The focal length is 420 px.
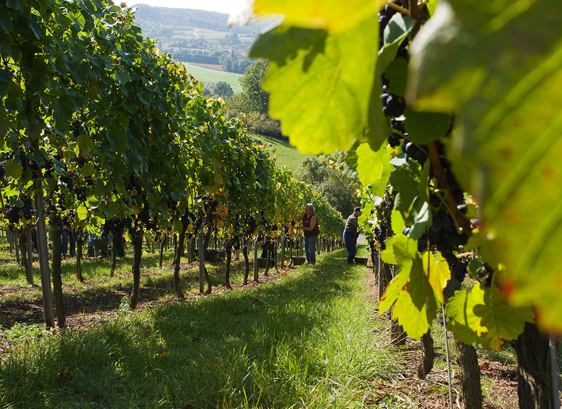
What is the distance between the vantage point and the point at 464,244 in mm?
737

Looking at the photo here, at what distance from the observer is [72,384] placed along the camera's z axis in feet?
10.5

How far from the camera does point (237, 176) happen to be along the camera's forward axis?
8653 mm

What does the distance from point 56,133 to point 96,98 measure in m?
0.46

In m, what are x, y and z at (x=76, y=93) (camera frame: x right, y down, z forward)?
(-1.58, -0.85, 3.25)

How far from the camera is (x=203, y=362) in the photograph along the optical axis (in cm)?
332

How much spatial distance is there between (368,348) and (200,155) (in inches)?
144

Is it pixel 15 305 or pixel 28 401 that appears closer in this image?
pixel 28 401

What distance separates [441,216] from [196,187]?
7.14 meters

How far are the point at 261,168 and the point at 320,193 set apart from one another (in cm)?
1332

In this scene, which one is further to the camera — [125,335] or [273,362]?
[125,335]

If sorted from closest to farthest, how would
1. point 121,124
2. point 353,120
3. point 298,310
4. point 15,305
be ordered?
point 353,120, point 121,124, point 298,310, point 15,305

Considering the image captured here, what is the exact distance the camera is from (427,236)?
762 millimetres

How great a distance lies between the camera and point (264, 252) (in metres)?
15.7

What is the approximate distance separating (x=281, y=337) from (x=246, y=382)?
3.96 ft

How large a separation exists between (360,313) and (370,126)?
5.14 metres

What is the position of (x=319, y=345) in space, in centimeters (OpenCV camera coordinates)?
(35, 127, 379)

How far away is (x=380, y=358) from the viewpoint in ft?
11.7

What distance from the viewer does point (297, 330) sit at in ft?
14.6

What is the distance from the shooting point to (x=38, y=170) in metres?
3.86

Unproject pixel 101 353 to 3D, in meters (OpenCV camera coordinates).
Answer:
(-1.56, 1.30, 3.65)

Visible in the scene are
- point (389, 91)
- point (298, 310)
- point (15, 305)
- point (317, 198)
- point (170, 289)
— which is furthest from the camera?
point (317, 198)

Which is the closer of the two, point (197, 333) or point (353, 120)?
point (353, 120)
